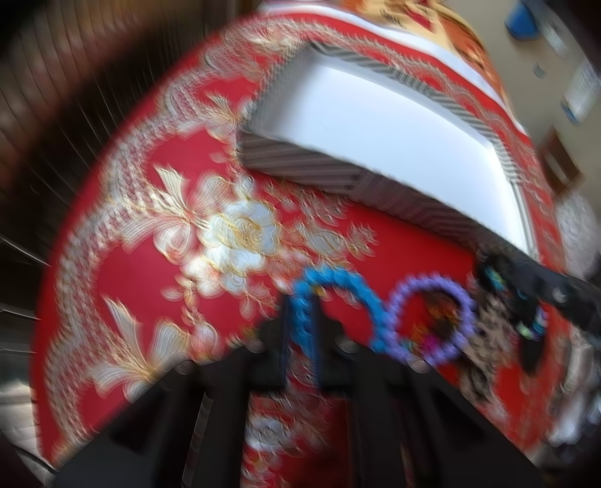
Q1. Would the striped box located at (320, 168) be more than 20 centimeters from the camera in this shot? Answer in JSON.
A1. {"estimate": false}

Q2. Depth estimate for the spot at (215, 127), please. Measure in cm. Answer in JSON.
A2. {"estimate_cm": 17}

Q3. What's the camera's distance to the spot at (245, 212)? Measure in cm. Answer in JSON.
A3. {"estimate_cm": 15}

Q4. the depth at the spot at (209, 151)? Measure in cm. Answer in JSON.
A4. {"estimate_cm": 16}

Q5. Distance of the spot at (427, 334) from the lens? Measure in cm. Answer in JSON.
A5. {"estimate_cm": 13}

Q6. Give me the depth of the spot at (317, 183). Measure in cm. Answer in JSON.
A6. {"estimate_cm": 15}

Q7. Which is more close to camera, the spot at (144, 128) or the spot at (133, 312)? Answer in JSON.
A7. {"estimate": "spot at (133, 312)"}

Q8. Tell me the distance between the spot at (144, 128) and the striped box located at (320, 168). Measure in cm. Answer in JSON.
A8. {"estimate_cm": 17}

